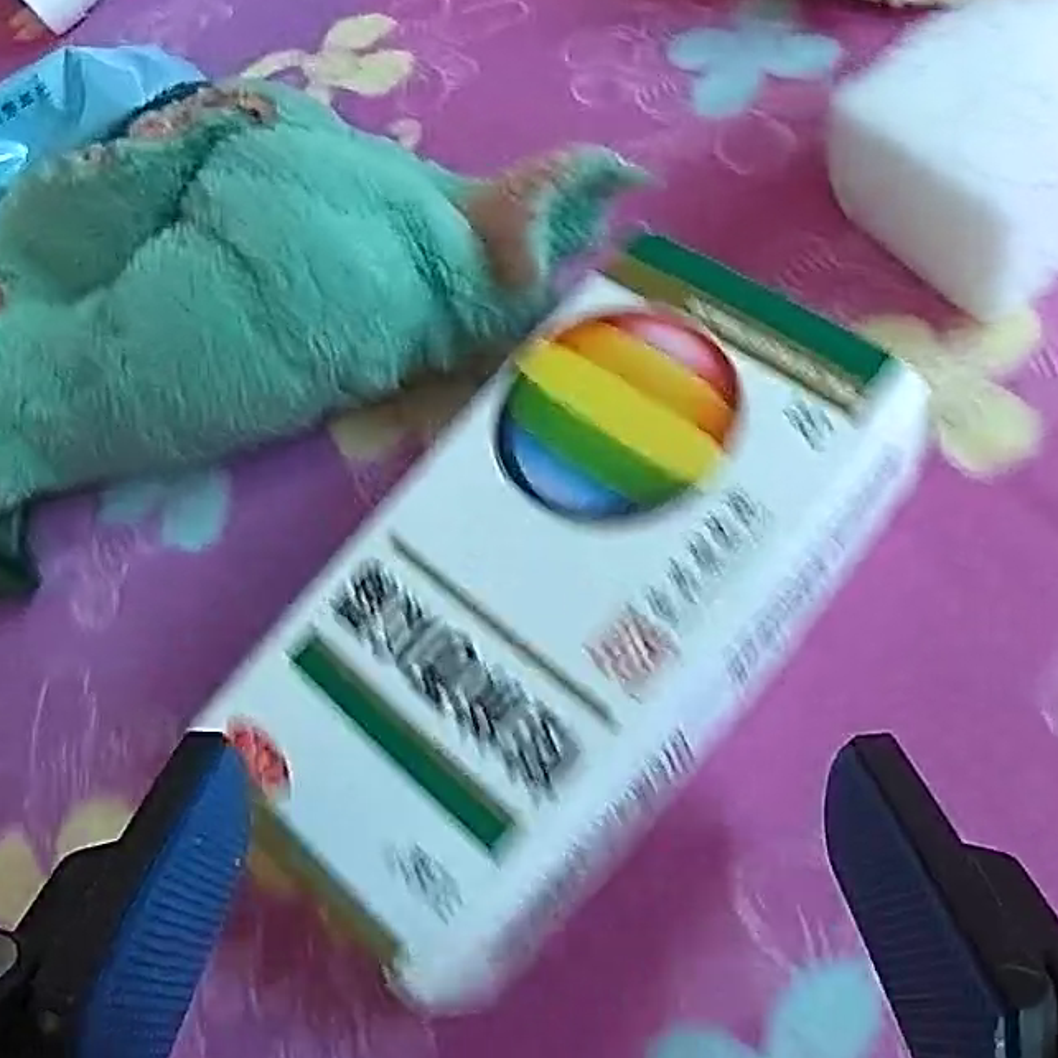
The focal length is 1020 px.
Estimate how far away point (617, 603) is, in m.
0.125
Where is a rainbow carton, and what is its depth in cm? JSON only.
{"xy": [534, 635], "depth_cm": 12.6}
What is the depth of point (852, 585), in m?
0.145
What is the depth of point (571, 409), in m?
0.139
